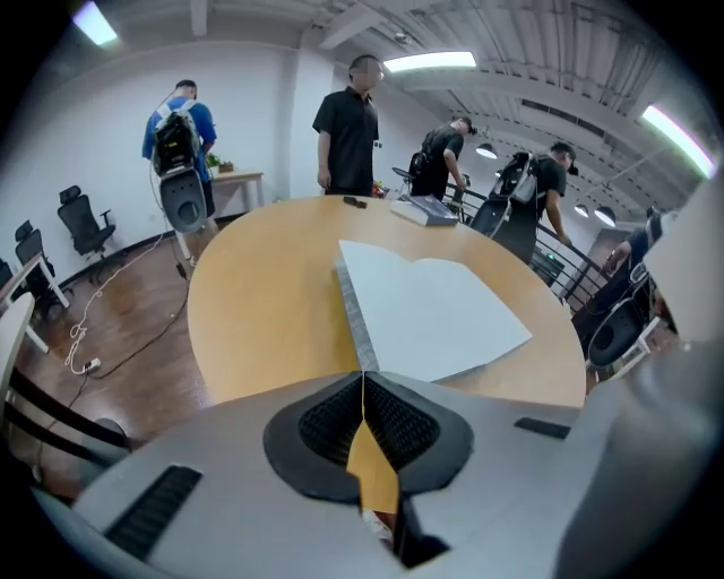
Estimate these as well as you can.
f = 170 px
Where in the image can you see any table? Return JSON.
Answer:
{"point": [272, 288]}
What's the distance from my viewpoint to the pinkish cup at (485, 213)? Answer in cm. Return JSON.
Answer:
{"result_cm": null}
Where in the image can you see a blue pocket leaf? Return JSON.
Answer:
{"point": null}
